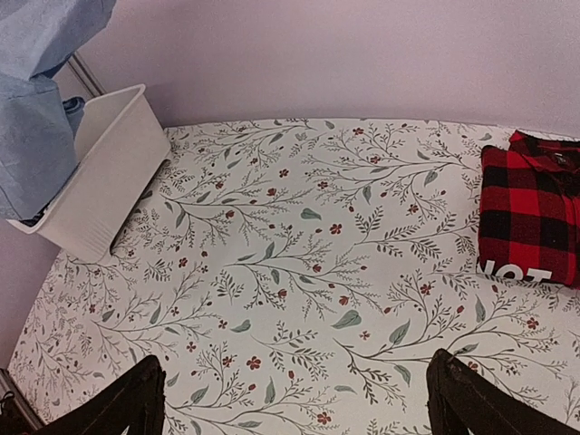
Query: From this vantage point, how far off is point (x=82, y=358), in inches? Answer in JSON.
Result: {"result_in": 15.6}
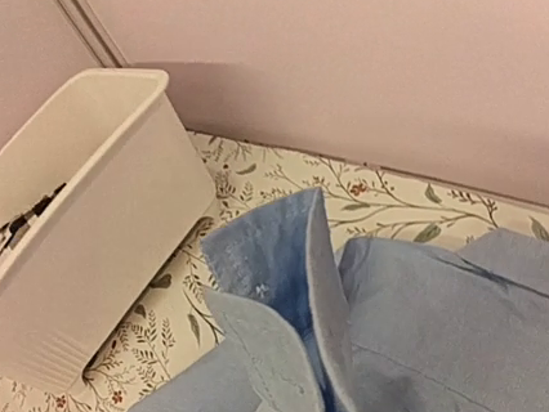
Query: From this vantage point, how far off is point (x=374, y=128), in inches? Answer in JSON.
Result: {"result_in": 16.2}
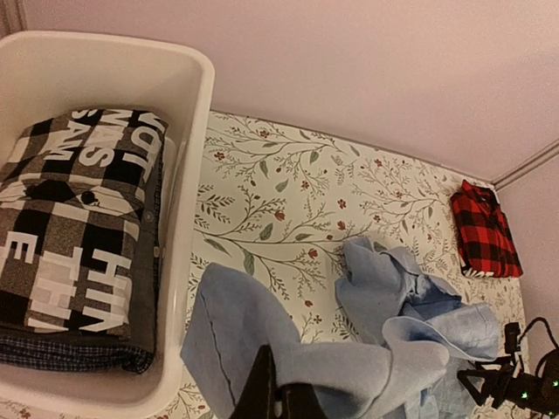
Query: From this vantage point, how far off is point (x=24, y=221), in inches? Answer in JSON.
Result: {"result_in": 7.7}
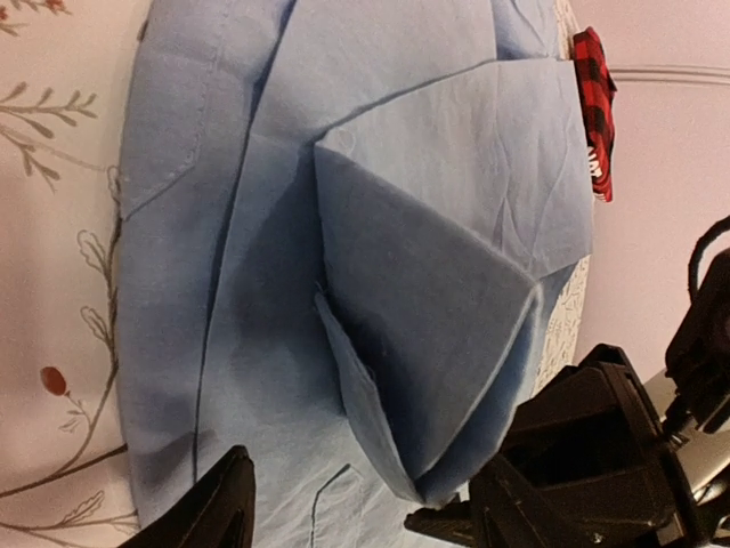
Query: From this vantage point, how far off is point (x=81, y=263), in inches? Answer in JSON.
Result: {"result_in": 2.9}
